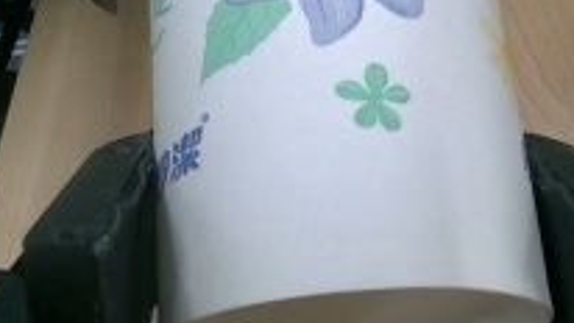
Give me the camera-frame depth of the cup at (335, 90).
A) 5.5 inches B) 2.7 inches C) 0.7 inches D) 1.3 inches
B

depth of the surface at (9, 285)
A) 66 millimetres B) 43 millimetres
A

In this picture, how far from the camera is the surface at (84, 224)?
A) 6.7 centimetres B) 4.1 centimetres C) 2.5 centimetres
A

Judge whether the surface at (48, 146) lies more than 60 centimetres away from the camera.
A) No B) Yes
A

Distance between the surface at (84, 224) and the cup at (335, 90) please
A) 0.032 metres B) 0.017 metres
A

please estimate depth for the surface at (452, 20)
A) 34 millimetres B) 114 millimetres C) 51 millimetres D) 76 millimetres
D

